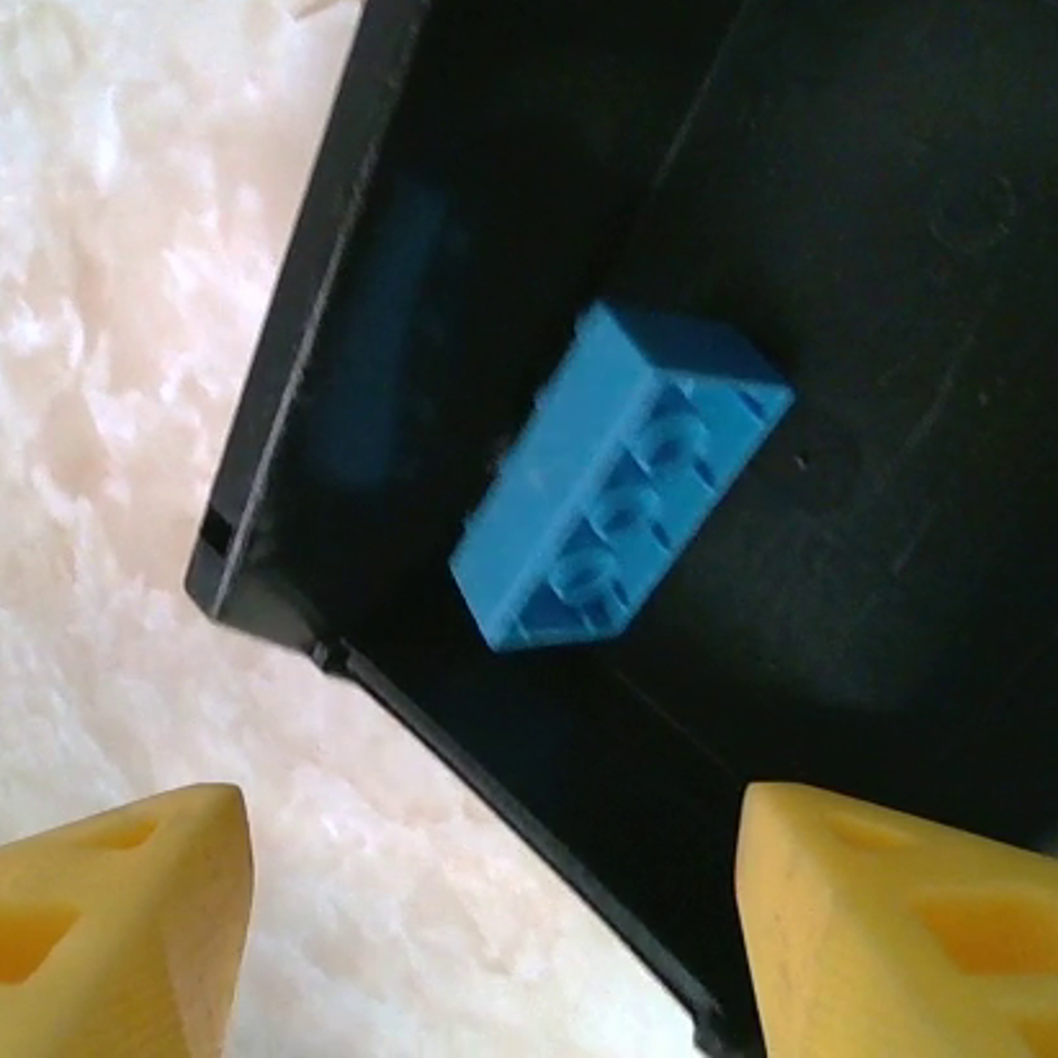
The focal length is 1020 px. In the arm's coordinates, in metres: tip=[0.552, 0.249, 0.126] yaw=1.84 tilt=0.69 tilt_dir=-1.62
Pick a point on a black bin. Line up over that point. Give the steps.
Black bin: pixel (333, 287)
Where the gripper would land: (869, 532)
Gap right in the image ≈ -0.050 m
Gap up in the image ≈ 0.045 m
Image right, in the arm's axes = (cos(yaw), sin(yaw)) = (cos(1.84), sin(1.84)) = (-0.266, 0.964)
Image up, in the arm's axes = (-sin(yaw), cos(yaw)) = (-0.964, -0.266)
Move = gap right · image right + gap up · image up = -0.050 · (-0.266, 0.964) + 0.045 · (-0.964, -0.266) = (-0.030, -0.060) m
Goal = tip + move = (0.552, 0.249) + (-0.030, -0.060) = (0.522, 0.189) m
Distance to move = √((-0.030)² + (-0.060)²) = 0.067 m
Lined up before moving (within 0.02 m)? 0.067 ≥ 0.02, so no
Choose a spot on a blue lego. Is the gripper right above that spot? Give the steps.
Blue lego: pixel (621, 472)
Where the gripper would land: (869, 532)
Gap right in the image ≈ -0.032 m
Gap up in the image ≈ 0.012 m
Image right, in the arm's axes = (cos(yaw), sin(yaw)) = (cos(1.84), sin(1.84)) = (-0.266, 0.964)
Image up, in the arm's axes = (-sin(yaw), cos(yaw)) = (-0.964, -0.266)
Move = gap right · image right + gap up · image up = -0.032 · (-0.266, 0.964) + 0.012 · (-0.964, -0.266) = (-0.003, -0.034) m
Goal = tip + move = (0.552, 0.249) + (-0.003, -0.034) = (0.549, 0.215) m
Distance to move = √((-0.003)² + (-0.034)²) = 0.034 m
Lined up (within 0.02 m)? 0.034 ≥ 0.02, so no
